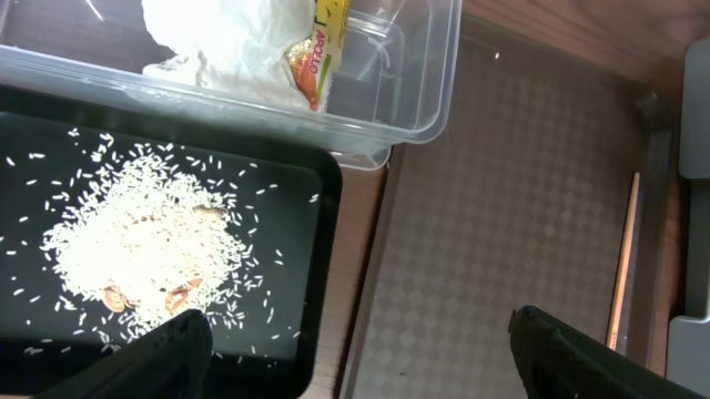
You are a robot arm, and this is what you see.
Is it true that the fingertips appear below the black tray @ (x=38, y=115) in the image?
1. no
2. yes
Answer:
2.
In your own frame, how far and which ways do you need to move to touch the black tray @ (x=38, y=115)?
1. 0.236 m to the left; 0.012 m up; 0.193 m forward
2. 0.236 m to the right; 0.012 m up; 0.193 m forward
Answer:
1.
